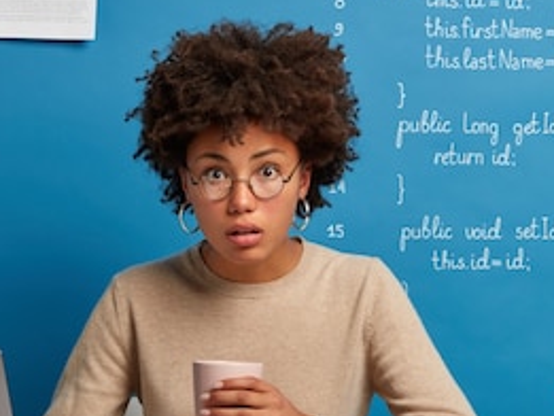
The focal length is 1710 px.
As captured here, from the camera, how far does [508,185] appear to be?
3275 mm

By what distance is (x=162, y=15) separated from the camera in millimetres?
3283

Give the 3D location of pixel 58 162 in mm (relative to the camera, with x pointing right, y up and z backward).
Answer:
(-420, 88, -3282)

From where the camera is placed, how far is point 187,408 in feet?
8.94

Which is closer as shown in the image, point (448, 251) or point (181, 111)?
point (181, 111)

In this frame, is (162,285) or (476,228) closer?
(162,285)

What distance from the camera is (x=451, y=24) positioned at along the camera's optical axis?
3283 millimetres

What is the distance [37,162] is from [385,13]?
729mm

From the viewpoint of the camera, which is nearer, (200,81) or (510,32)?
(200,81)

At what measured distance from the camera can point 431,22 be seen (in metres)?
3.28

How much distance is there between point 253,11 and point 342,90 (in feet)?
1.98

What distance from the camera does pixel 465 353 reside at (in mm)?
3270

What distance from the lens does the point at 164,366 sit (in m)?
2.73

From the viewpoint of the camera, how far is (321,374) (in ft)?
9.05

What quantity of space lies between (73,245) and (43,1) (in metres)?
0.47

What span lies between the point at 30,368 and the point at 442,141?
0.91m

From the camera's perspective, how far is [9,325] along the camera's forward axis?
329 cm

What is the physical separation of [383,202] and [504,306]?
305 mm

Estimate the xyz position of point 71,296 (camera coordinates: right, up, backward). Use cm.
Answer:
(-40, -17, -331)

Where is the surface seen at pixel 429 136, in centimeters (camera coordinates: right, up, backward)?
(29, 14, -328)

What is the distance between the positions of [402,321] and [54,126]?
884 mm
